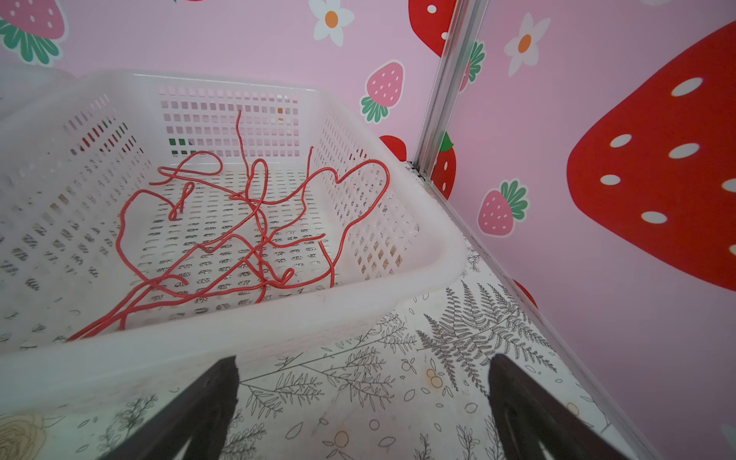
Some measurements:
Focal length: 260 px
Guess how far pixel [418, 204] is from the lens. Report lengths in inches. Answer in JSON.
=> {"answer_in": 7.1}
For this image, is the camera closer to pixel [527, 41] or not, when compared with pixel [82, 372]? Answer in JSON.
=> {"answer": false}
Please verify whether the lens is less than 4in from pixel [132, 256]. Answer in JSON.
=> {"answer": false}
